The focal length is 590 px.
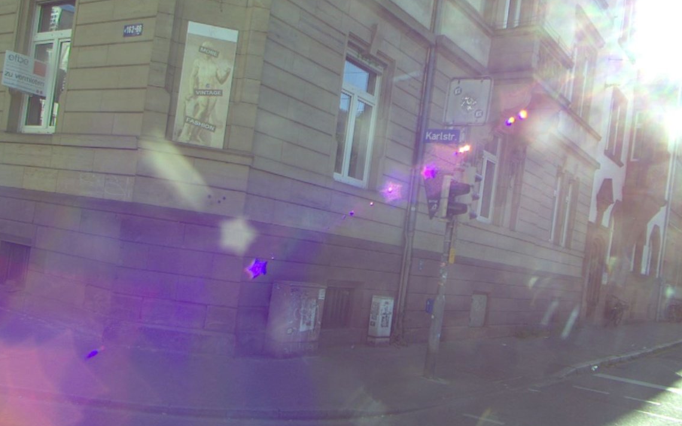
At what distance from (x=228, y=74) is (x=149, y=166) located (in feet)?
5.06

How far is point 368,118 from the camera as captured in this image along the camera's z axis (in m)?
10.6

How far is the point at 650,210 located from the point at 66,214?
77.8ft

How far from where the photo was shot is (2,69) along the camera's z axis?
9123 millimetres

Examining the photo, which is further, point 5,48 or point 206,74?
point 5,48

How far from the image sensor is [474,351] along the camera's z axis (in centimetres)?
1030

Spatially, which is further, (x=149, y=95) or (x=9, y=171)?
(x=9, y=171)

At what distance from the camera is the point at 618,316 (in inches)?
941

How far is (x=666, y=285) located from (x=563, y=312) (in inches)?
716

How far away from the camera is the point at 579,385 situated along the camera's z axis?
29.8 feet

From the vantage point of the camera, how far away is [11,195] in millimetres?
8558

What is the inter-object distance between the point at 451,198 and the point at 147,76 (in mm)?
4356

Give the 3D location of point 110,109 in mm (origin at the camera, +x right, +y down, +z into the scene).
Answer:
(-3081, -1335, 7794)

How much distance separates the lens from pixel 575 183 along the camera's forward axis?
19546mm

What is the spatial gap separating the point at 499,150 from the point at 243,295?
8.69m

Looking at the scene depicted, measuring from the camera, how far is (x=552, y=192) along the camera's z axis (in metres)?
17.3

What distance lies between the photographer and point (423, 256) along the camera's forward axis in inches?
436

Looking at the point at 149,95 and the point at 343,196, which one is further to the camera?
the point at 343,196

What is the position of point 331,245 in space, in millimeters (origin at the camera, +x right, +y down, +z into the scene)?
(-159, 478, 9005)

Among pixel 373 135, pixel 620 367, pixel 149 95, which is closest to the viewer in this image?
pixel 149 95

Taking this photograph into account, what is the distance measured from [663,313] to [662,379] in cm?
2480

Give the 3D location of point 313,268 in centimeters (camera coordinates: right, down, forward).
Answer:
(-42, 80, 871)

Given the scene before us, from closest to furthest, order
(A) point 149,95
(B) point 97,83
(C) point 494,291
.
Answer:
(A) point 149,95
(B) point 97,83
(C) point 494,291
